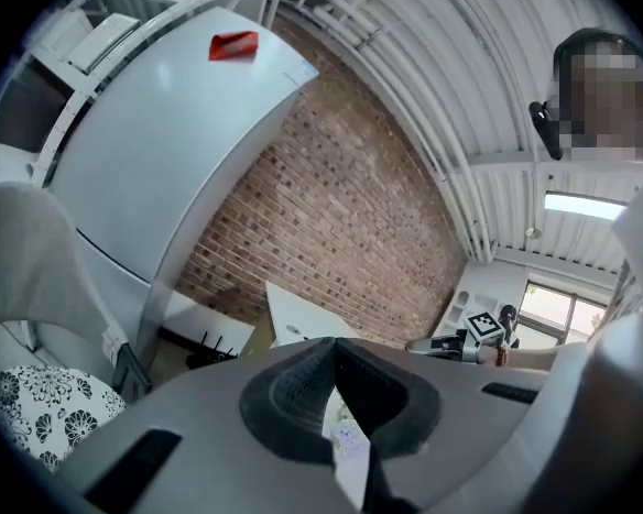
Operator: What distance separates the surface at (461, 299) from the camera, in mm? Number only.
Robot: 2111
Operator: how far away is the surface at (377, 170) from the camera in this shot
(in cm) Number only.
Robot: 127.8
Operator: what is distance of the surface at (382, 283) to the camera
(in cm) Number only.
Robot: 157.6
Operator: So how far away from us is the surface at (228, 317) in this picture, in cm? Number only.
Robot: 104.4
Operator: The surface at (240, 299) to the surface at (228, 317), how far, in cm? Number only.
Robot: 15.9
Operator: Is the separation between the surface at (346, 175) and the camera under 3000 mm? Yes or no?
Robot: Yes
